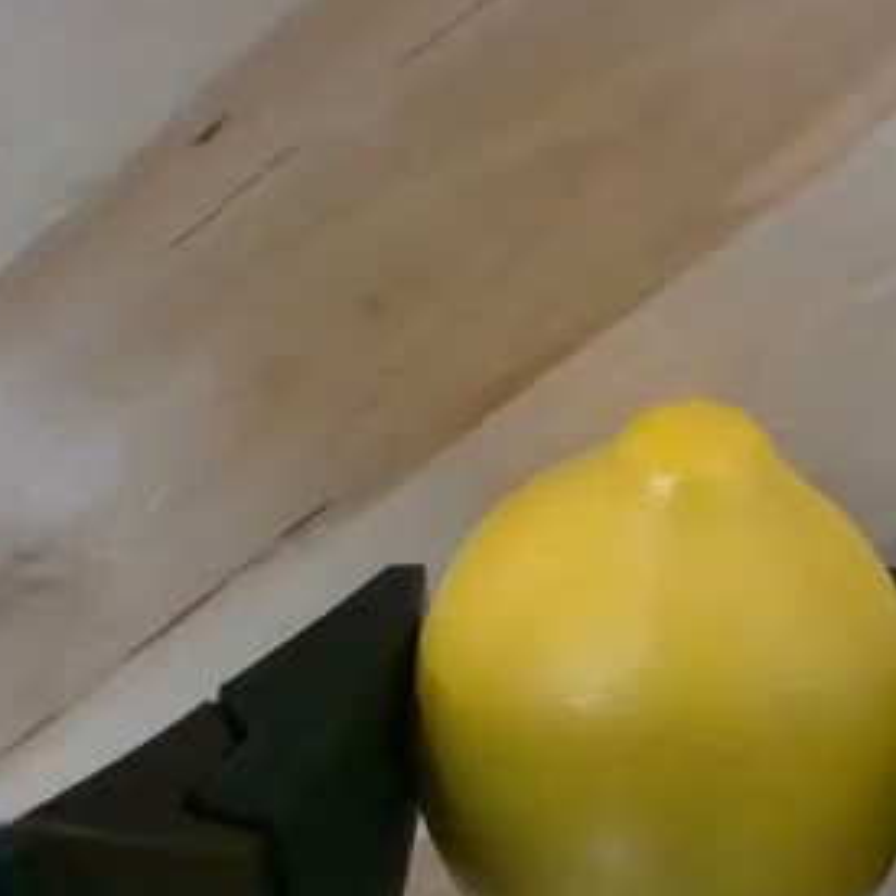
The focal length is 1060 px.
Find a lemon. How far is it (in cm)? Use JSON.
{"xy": [676, 682], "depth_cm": 7.3}
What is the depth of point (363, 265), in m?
0.107
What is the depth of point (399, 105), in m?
0.100
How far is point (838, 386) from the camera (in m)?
0.118
